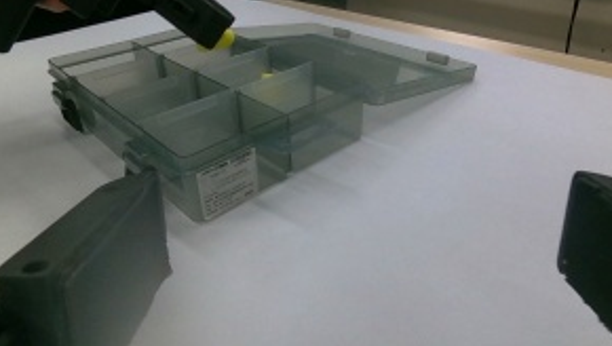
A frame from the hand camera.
For this image, is the camera closer to the box @ (222, 180) or not, when compared with pixel (51, 108)? (yes/no)
Yes.

how far is the box @ (222, 180) from pixel (241, 51) in real life
Looks like 16.7 cm.

At what distance from the camera does pixel (241, 51) appear?
Maybe 36.3 cm.

Could you estimate how far pixel (482, 70) is from the camera?
Roughly 39.0 cm from the viewpoint.

Relative to the camera, is pixel (176, 15) farther off than pixel (372, 332)? (yes/no)
Yes.

What depth does the camera see pixel (473, 129) at?
Close to 30.5 cm.

